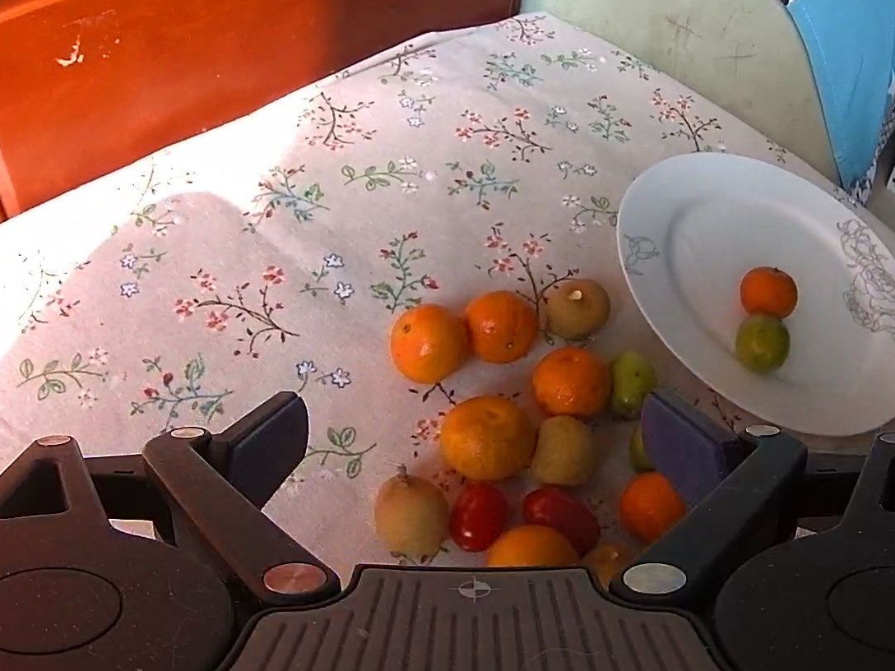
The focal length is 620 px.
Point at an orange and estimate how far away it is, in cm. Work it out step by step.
Position in the image: (486, 435)
Opposite edges: (439, 438), (535, 438)
Size in pixels = 535 - 439 = 96 px
Real size ≈ 3.5 cm
Depth = focal length × real size / size in pixels = 620 × 3.5 / 96 = 22.6 cm
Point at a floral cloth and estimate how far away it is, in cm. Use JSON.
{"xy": [253, 260], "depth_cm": 28.4}
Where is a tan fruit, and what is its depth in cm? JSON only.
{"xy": [564, 450], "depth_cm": 21.9}
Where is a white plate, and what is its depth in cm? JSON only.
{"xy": [702, 219], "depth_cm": 35.0}
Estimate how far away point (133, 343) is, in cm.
23.8
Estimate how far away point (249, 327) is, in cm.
25.7
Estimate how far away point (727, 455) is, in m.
0.099
